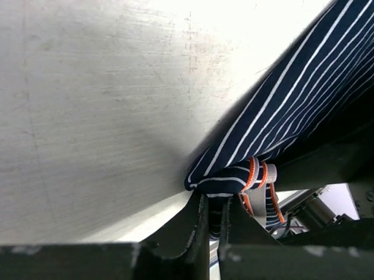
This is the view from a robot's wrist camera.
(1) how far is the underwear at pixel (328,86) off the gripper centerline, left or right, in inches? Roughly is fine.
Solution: 2 in right or so.
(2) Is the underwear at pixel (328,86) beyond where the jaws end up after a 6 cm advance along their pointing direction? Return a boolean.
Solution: false
